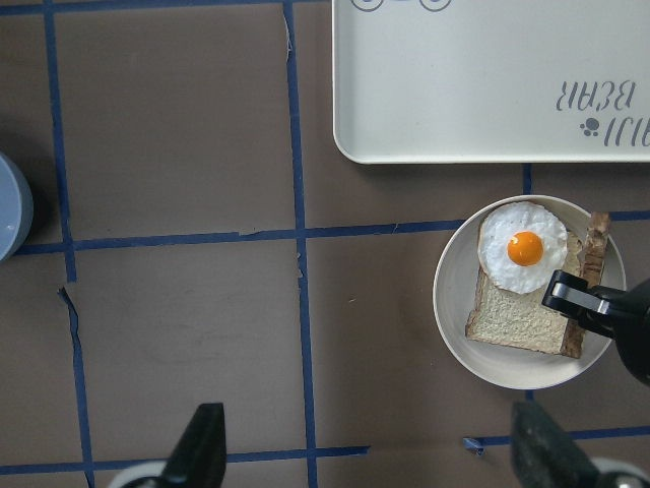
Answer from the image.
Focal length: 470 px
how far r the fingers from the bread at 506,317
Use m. 0.369
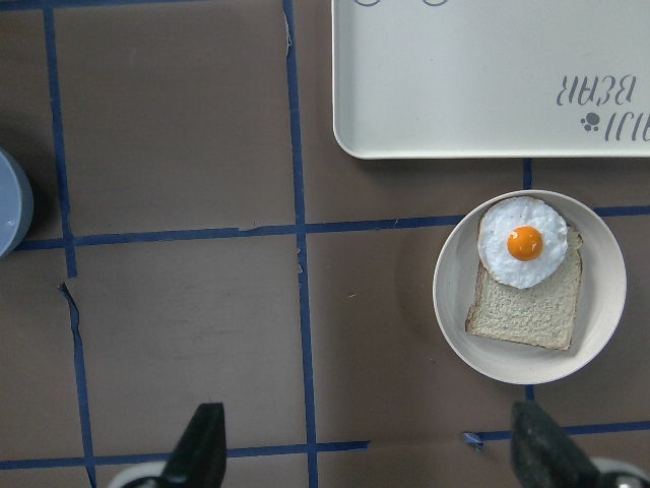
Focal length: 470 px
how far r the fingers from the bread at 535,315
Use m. 0.385
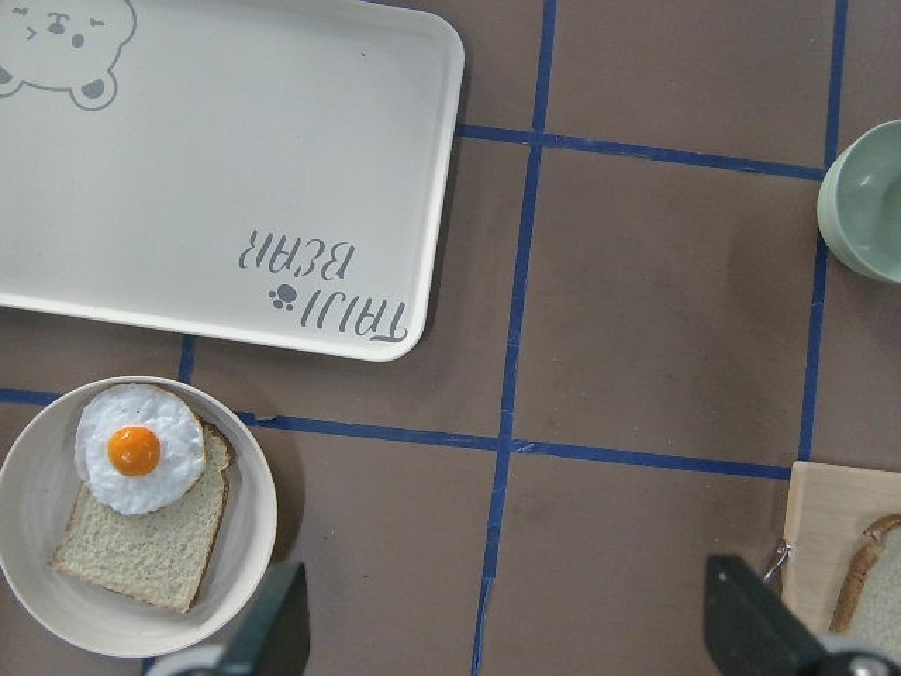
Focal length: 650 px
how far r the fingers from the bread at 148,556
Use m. 0.398
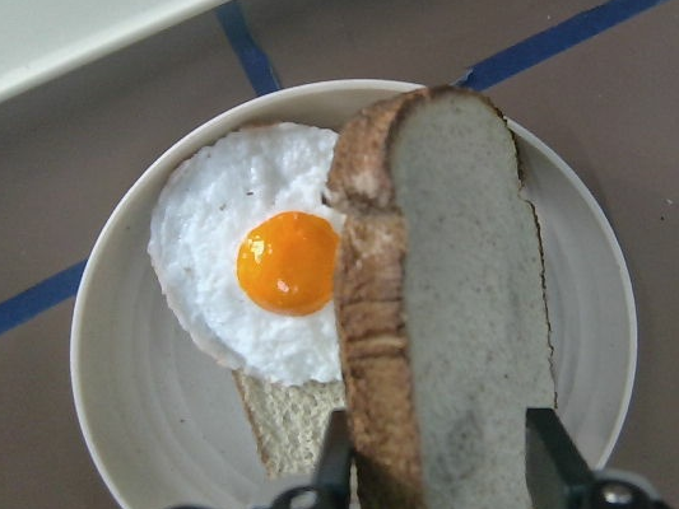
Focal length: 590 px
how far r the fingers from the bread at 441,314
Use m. 0.051
